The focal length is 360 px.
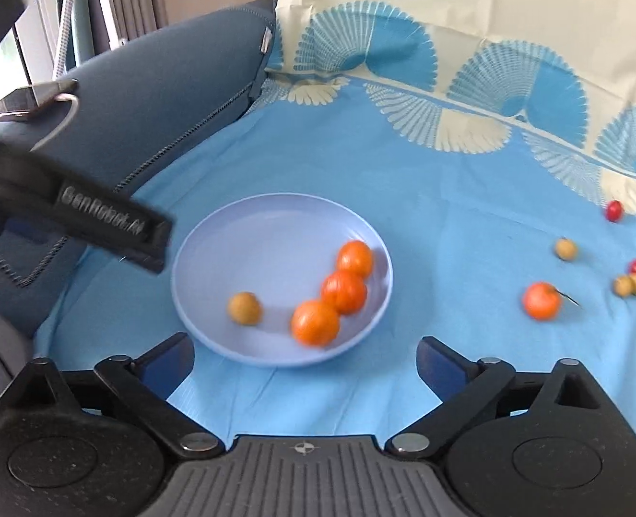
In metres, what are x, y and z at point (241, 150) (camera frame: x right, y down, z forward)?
(-0.105, -0.149, 0.472)

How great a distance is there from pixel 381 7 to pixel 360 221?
0.421 m

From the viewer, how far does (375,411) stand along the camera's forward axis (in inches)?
9.74

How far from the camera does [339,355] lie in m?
0.278

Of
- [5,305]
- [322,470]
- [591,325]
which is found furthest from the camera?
[591,325]

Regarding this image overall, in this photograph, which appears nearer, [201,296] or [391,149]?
[201,296]

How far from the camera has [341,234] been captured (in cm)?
35.6

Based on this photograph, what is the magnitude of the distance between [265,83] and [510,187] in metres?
0.463

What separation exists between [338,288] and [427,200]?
19.1 cm

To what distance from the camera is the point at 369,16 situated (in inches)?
20.11

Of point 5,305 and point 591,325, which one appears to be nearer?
point 5,305

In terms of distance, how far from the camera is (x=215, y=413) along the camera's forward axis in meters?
0.245

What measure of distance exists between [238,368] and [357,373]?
93mm

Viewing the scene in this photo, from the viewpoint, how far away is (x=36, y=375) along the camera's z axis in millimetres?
68

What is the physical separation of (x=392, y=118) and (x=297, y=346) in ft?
1.289

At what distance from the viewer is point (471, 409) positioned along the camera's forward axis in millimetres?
69

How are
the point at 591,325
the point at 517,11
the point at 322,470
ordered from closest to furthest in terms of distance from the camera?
the point at 322,470 < the point at 591,325 < the point at 517,11

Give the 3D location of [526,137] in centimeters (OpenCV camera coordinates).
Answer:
(35.7, -20.3, 51.2)

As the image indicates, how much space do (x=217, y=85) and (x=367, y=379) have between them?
1.523 ft

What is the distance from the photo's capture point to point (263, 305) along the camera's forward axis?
0.306 meters

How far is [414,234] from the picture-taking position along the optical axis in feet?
1.233

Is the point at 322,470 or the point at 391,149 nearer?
the point at 322,470

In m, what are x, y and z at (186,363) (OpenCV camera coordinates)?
(-0.046, 0.037, 0.118)
